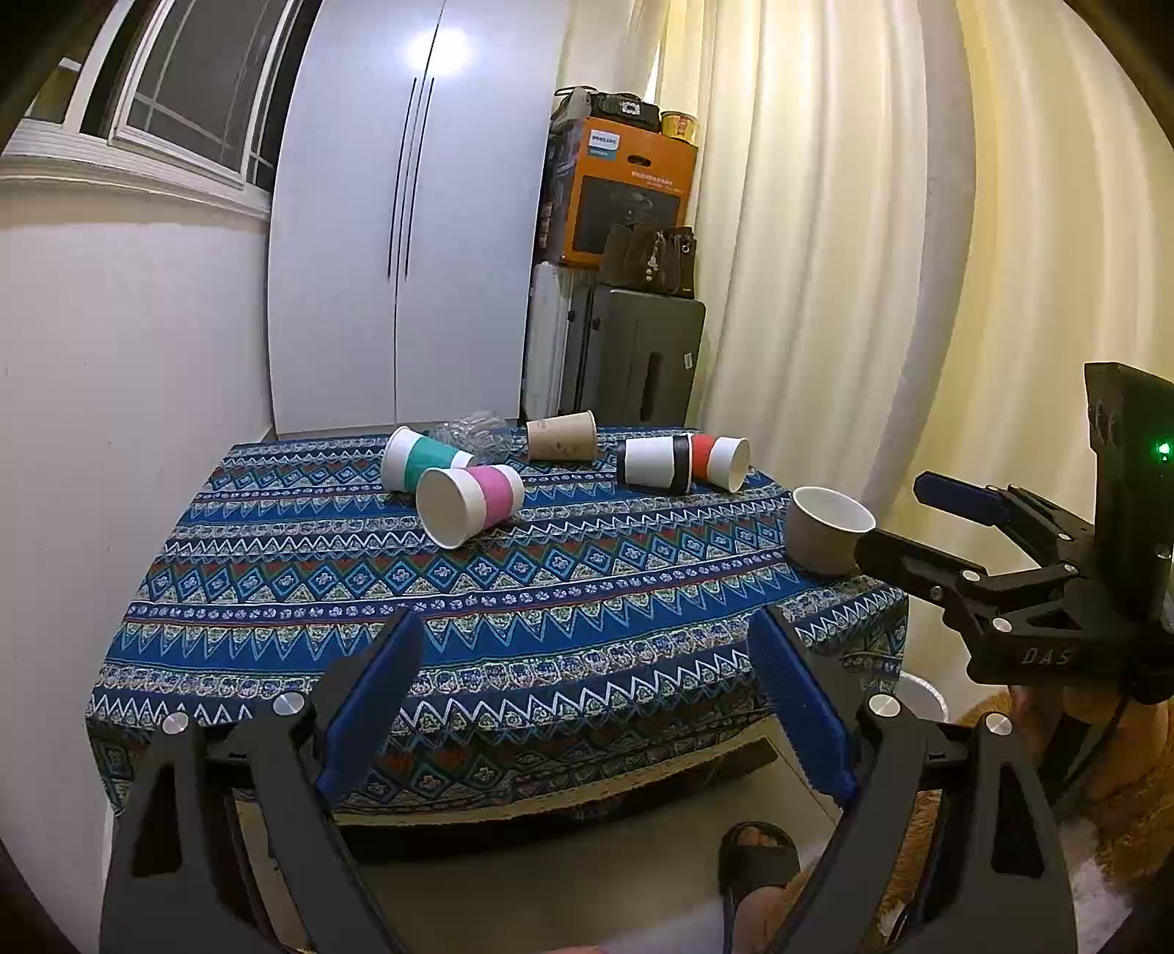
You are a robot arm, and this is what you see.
Operator: Based on the photo, is the beige cup near (556,439) too wide to grip with fingers that open to 3 inches? Yes or no?
Robot: no
Operator: left or right: which way should the teal-banded cup near (409,452) move to be centred horizontally in the shot?
Robot: right
